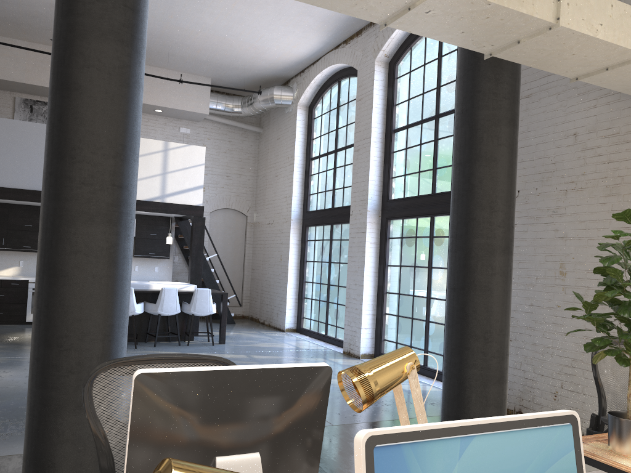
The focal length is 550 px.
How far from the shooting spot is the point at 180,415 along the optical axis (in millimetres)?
1217

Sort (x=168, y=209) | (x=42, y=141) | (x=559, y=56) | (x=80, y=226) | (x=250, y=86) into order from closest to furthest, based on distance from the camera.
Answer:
(x=80, y=226), (x=559, y=56), (x=42, y=141), (x=168, y=209), (x=250, y=86)

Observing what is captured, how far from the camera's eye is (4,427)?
174 inches

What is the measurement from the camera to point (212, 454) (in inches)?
49.5

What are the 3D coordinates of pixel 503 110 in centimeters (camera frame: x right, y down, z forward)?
(152, -109, 443)

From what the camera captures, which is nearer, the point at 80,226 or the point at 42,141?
the point at 80,226

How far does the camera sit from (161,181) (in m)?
9.77

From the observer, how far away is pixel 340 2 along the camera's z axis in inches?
127

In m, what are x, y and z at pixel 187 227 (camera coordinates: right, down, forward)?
(-2.76, -0.37, 11.72)

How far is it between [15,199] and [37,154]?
0.80 metres

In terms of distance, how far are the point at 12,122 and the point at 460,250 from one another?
302 inches

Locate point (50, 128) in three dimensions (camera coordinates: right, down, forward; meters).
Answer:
(-1.51, -0.66, 3.11)

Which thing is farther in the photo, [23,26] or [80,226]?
[23,26]

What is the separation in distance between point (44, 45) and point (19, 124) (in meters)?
2.75

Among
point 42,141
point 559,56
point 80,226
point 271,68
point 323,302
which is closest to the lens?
point 80,226

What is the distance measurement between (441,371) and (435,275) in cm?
128

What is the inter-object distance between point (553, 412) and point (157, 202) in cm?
934

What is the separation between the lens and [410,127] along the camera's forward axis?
8.25 m

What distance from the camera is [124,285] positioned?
324 centimetres

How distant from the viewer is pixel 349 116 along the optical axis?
32.9ft

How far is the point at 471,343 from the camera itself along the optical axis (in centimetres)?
439

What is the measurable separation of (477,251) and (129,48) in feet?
9.64

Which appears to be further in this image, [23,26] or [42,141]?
[23,26]
